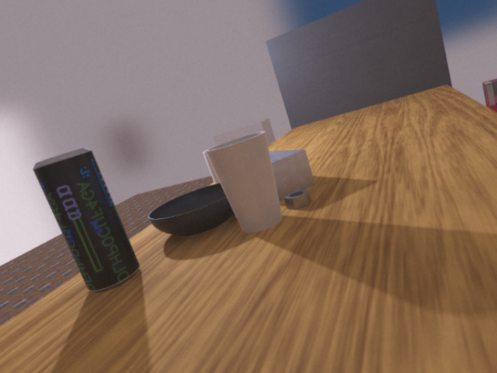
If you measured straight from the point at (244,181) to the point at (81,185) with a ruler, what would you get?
15.0 centimeters

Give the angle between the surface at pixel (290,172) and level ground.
90 degrees

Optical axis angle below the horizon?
12 degrees

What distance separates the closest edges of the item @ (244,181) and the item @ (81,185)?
10.3 centimeters

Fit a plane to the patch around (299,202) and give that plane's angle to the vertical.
0 degrees

